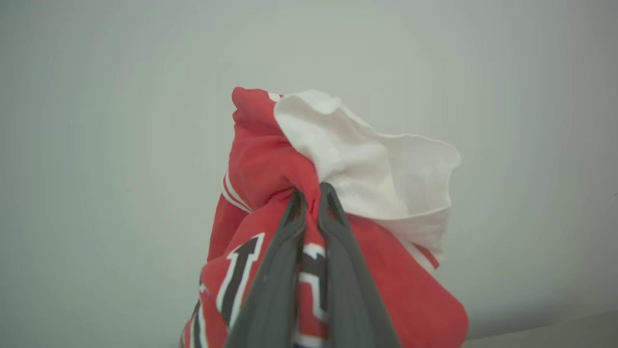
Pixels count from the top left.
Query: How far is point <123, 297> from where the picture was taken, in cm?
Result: 41.3
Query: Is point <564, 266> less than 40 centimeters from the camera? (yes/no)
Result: No
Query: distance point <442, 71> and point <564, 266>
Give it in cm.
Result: 58.1
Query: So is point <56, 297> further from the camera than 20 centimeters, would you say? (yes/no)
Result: Yes
